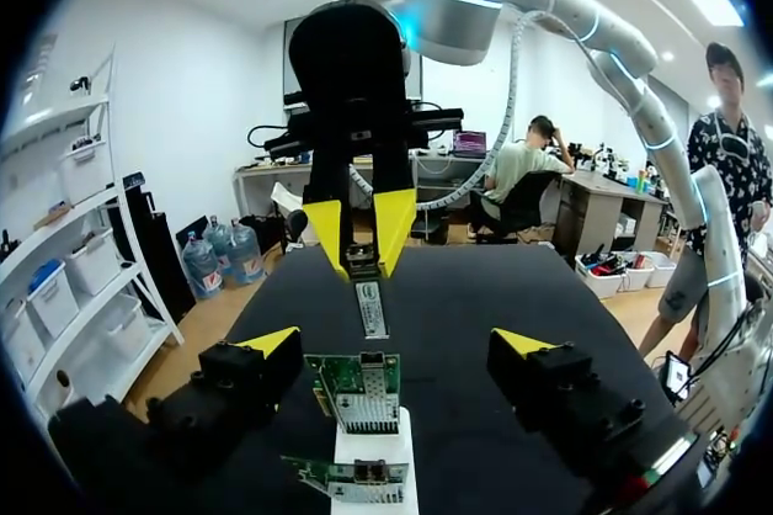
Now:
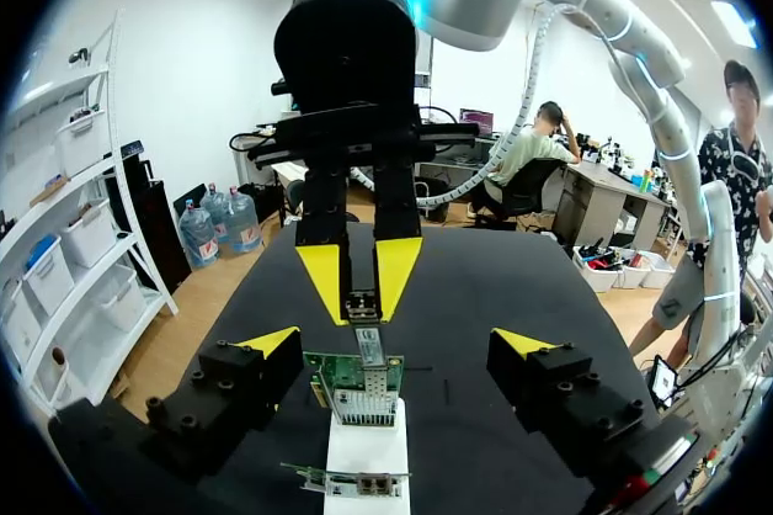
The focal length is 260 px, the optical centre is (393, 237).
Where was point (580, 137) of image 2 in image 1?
[572, 146]
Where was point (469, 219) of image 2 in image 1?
[470, 240]
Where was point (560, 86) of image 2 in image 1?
[550, 101]
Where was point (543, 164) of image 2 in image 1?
[538, 177]
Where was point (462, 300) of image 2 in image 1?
[461, 310]
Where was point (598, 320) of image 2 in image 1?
[601, 319]
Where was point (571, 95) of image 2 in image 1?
[560, 106]
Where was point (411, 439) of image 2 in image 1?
[418, 448]
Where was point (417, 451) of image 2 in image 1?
[424, 460]
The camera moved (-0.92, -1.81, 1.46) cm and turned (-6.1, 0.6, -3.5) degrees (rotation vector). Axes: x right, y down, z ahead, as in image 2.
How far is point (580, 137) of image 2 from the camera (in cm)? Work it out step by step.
Match in image 1: (572, 146)
Lens distortion: too large to triangulate
Estimated depth ≈ 155.0 cm
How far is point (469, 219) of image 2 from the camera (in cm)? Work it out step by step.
Match in image 1: (470, 240)
Lens distortion: small
With the camera's turn undone = (470, 240) rotated by (6.1, -0.6, 3.5) degrees = (468, 217)
Shift in y = 217 − 219 = -2 px, too small to triangulate
Estimated depth ≈ 237.8 cm
